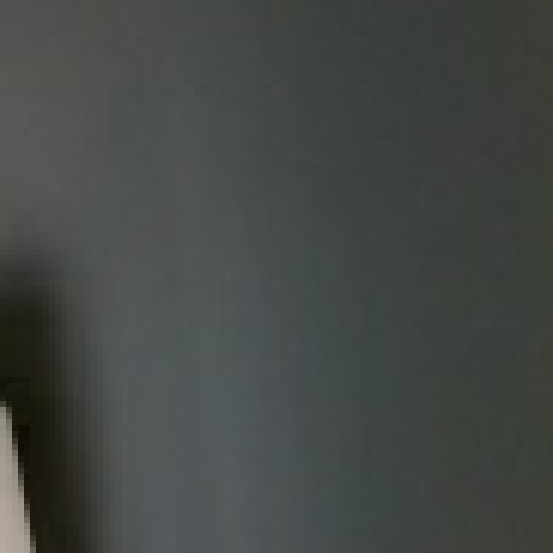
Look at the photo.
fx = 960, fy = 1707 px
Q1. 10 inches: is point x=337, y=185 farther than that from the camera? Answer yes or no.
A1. no

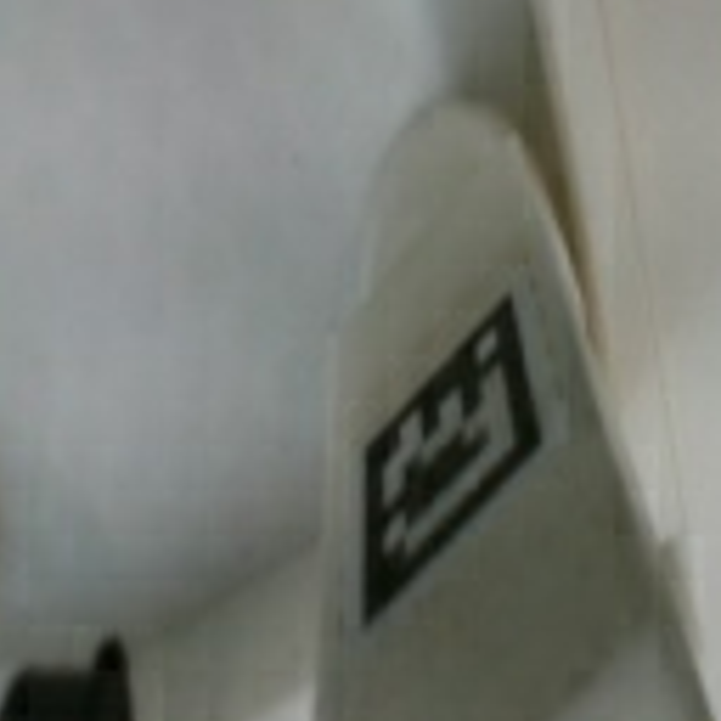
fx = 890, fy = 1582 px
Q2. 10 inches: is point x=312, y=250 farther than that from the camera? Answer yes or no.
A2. no

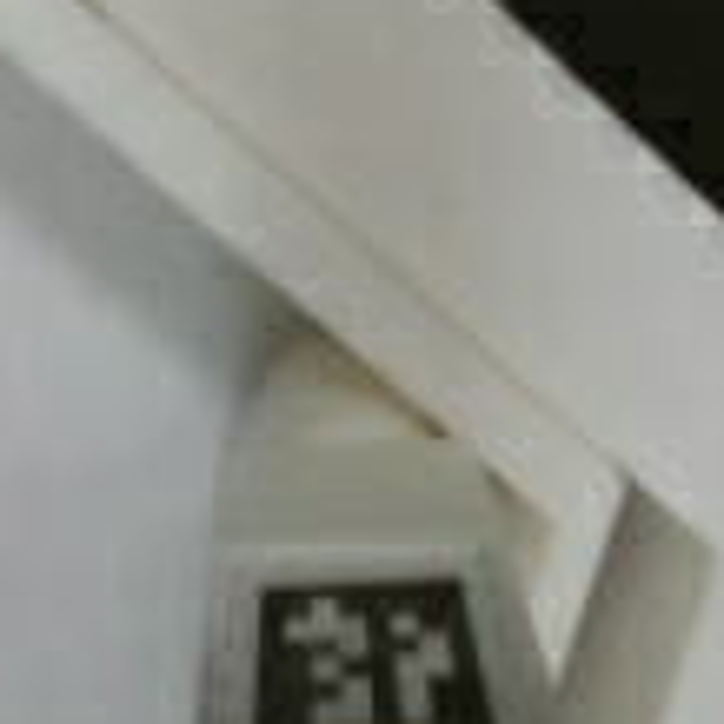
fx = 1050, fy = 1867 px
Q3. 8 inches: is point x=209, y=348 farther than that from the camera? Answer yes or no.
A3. no

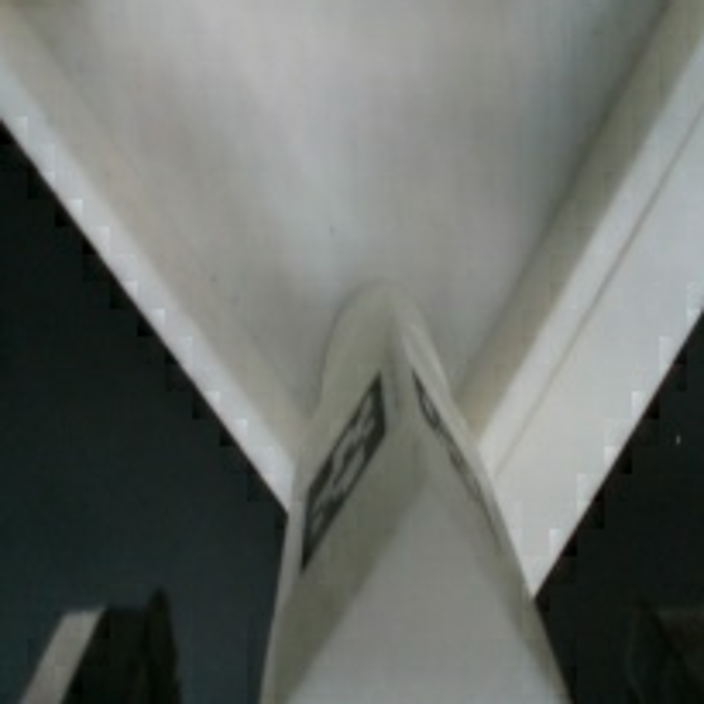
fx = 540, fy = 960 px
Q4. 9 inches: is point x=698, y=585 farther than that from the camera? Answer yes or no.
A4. no

